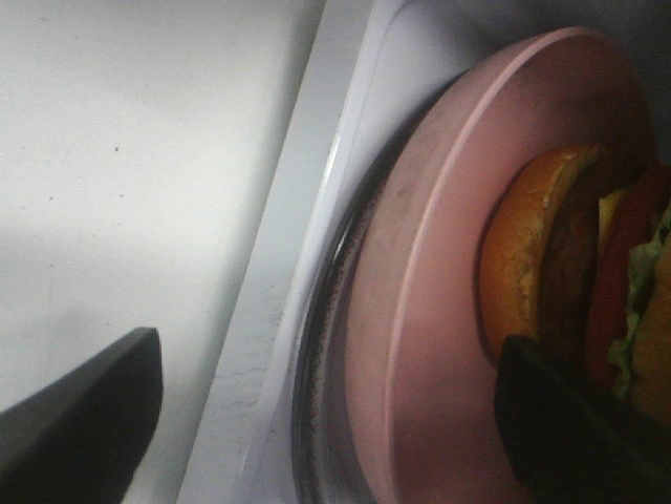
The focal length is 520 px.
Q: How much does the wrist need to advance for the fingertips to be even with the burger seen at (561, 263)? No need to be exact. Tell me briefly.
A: Still 6 cm.
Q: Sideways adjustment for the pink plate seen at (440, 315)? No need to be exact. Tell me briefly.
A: 4 cm right to line up with the pink plate seen at (440, 315).
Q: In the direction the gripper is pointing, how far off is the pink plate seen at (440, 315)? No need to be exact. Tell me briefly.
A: It's 7 cm.
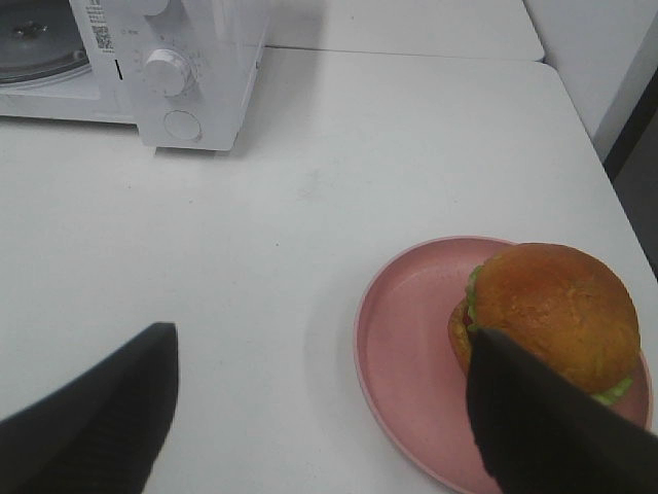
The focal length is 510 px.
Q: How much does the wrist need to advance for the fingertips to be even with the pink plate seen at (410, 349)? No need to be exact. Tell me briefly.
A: Still 21 cm.
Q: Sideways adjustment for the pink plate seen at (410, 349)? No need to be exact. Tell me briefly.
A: 6 cm right to line up with the pink plate seen at (410, 349).
